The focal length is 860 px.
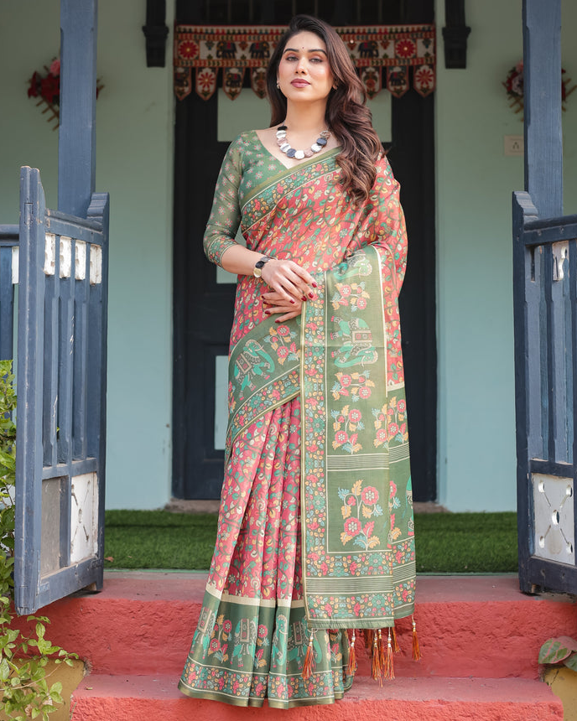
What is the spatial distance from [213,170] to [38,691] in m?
3.23

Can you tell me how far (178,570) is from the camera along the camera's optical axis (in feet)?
10.7

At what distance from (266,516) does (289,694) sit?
1.58ft

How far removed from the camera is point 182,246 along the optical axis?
16.1ft

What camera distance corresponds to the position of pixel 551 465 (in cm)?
270

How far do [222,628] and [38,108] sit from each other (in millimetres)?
3608

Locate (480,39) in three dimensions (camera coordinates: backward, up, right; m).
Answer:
(-4.84, 1.81, 1.08)

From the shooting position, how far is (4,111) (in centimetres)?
494

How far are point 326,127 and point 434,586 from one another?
60.6 inches

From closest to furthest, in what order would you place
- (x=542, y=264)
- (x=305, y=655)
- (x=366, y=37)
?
(x=305, y=655) → (x=542, y=264) → (x=366, y=37)

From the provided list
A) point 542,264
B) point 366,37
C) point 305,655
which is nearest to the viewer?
point 305,655

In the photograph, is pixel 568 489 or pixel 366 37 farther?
pixel 366 37

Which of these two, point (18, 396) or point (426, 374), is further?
point (426, 374)

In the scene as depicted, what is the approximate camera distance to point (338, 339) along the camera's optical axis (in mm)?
2396

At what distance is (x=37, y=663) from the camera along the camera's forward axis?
251 centimetres

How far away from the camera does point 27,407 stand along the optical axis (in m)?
2.37

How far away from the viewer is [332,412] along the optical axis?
2.37m

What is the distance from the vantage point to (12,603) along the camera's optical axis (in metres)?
2.67

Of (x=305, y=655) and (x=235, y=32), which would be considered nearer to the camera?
(x=305, y=655)

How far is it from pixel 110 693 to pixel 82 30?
214 centimetres

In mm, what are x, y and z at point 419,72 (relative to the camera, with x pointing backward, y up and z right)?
(-4839, 1625, 740)

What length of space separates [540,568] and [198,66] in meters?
3.41

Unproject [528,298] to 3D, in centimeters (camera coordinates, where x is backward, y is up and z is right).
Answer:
(-281, 20, 79)
